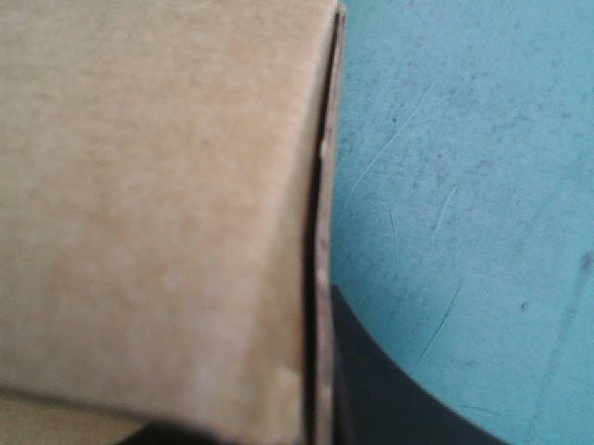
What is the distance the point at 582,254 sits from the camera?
0.228 meters

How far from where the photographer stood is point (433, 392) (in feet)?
0.751

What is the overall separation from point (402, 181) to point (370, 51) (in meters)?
0.076

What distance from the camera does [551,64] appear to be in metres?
0.243

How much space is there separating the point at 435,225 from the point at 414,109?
0.064 meters

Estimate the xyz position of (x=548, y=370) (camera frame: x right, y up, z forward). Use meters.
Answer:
(0.122, -0.082, 0.223)

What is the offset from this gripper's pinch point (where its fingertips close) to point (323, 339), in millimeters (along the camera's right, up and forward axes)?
(4, 4, -28)

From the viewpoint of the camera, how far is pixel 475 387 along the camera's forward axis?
0.226 metres

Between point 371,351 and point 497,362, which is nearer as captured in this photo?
point 371,351

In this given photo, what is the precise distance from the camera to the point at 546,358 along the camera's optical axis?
0.224 metres

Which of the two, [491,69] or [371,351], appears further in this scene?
[491,69]

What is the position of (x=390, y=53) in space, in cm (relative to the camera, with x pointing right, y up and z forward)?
(5.2, 8.2, 25.6)

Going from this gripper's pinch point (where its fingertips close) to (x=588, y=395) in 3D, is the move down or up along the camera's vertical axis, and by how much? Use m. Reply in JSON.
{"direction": "down", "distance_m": 0.061}

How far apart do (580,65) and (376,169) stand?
118 mm

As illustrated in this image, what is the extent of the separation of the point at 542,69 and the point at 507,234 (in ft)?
0.293

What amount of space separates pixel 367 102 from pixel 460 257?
0.317 ft

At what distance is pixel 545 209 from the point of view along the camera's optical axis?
0.233 meters

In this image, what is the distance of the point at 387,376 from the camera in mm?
78

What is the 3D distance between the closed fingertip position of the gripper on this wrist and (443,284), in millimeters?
135

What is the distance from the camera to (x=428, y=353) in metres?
0.232

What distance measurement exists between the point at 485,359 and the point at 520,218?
2.85 inches

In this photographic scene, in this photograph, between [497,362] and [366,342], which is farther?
[497,362]

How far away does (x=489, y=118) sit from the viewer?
243 mm

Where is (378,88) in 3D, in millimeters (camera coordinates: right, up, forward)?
(45, 62, 254)

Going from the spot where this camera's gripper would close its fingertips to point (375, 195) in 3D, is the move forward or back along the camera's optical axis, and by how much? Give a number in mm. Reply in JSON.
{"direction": "forward", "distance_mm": 124}
